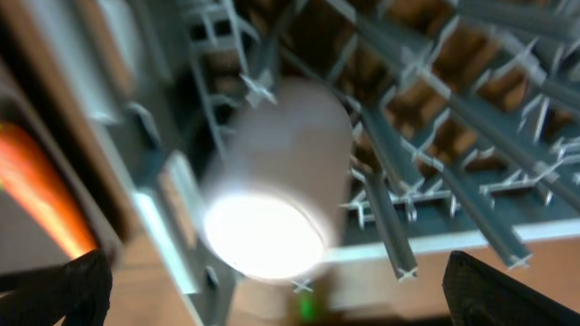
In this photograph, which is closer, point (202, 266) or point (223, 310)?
point (202, 266)

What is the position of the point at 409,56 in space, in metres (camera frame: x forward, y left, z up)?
(0.106, -0.039, 0.035)

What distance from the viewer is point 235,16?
168mm

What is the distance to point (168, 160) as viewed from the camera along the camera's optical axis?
141 millimetres

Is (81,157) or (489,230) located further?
(81,157)

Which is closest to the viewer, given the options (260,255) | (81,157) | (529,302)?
(529,302)

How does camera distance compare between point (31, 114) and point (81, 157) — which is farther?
point (81, 157)

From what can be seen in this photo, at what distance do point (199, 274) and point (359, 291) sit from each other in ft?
0.684

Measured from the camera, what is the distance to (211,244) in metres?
0.132

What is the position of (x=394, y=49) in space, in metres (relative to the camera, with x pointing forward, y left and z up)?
(0.115, -0.037, 0.041)

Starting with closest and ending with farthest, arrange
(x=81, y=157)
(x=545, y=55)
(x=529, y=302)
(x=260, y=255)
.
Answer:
1. (x=529, y=302)
2. (x=260, y=255)
3. (x=545, y=55)
4. (x=81, y=157)

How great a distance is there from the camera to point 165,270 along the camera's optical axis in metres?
0.297

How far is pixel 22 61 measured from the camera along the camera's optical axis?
0.195 m

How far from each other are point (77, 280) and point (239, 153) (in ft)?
0.230

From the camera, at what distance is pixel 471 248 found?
0.284 meters

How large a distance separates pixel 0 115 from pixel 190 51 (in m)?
0.149

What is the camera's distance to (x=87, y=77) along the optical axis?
10.1cm

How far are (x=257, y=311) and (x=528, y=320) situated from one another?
1.011ft

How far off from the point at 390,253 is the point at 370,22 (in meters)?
0.116

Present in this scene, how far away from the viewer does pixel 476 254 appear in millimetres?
288

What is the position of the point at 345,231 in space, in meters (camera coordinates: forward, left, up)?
(0.252, -0.043, -0.053)

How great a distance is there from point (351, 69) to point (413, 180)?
95 mm

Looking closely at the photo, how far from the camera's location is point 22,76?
20.0 centimetres
